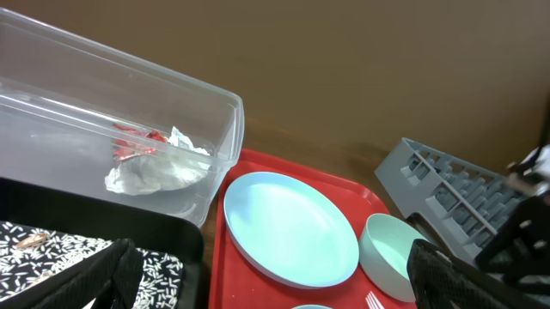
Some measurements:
Operator: Estimate the camera's range to the spot at pixel [74, 172].
A. 29.5 centimeters
B. 20.3 centimeters
C. 13.9 centimeters
D. 9.6 centimeters
Robot: A. 29.5 centimeters
Operator: The spot at pixel [418, 132]: less than 29 centimeters from camera?
A. Yes
B. No
Robot: B. No
Operator: How far away does the spot at pixel [131, 230] sit from the point where this was shot?
A. 25.5 centimeters
B. 17.4 centimeters
C. 37.3 centimeters
Robot: A. 25.5 centimeters
Operator: farther from camera: the spot at pixel [467, 113] than the spot at pixel [315, 251]?
A. Yes
B. No
Robot: A. Yes
